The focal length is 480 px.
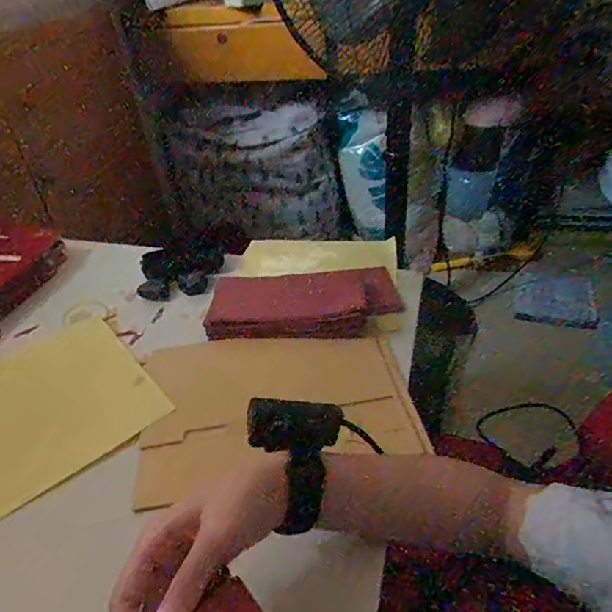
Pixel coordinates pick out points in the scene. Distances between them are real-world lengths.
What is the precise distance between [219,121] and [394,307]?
980 mm

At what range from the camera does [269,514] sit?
1.119 ft

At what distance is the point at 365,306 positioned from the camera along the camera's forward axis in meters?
0.561

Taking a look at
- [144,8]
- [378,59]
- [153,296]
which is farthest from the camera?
[144,8]

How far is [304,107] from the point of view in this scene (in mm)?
1215

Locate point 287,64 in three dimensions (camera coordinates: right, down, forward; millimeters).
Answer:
(-43, -556, 1115)

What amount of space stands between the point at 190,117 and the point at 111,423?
1.102 metres

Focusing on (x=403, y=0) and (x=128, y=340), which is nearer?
(x=128, y=340)

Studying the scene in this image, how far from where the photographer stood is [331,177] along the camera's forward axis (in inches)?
53.17

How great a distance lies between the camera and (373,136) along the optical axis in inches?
50.20

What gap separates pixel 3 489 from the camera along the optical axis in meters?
0.417

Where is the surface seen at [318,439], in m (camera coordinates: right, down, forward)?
(0.010, 0.103, 0.373)

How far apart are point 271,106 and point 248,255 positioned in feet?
2.245

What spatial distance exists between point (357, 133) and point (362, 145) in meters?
0.040

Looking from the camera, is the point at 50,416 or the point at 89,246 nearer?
the point at 50,416

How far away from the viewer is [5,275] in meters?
0.646

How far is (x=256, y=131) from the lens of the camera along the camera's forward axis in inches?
51.20

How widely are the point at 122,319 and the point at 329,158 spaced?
0.864m

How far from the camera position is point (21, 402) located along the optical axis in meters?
0.492

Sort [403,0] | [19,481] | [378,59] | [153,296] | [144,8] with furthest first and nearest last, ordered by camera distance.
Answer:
[144,8], [378,59], [403,0], [153,296], [19,481]

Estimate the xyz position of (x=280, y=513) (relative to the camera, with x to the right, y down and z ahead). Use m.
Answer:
(-0.018, 0.147, 0.343)

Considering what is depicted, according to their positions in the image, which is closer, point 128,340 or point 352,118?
point 128,340

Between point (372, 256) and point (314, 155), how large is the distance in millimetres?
713
